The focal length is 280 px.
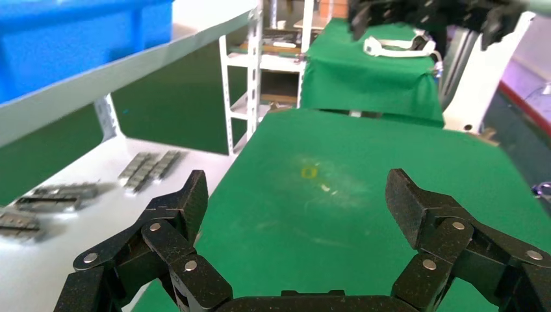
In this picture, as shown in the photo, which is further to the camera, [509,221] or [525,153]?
[525,153]

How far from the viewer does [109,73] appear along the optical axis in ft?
0.821

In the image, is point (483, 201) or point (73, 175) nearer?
point (483, 201)

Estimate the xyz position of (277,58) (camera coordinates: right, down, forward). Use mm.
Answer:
(8, -534, 1488)

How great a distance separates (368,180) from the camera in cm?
55.4

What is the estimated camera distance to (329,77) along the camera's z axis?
1.262 meters

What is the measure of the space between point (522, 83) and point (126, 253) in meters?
3.599

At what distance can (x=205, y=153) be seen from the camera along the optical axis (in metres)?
0.782

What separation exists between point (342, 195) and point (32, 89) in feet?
1.475

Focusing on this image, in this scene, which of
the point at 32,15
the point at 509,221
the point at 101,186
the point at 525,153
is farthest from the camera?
the point at 525,153

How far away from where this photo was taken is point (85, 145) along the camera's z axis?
1.970 m

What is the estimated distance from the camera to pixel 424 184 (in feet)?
1.813

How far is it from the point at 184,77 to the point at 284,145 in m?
2.622

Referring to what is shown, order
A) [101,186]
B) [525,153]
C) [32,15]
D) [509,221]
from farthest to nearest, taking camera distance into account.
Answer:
1. [525,153]
2. [101,186]
3. [509,221]
4. [32,15]

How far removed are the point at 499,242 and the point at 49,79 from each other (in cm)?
29.1

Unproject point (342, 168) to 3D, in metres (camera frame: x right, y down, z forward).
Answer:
(0.137, 0.018, 0.582)

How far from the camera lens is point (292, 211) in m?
0.482

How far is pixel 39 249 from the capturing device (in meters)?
0.519

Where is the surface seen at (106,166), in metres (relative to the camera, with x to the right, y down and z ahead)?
(-0.434, 0.017, 0.717)

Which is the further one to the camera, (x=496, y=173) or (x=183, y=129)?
(x=183, y=129)

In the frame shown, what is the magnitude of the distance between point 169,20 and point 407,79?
113.7 centimetres

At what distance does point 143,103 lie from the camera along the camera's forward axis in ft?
7.990

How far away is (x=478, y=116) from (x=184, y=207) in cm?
192.1
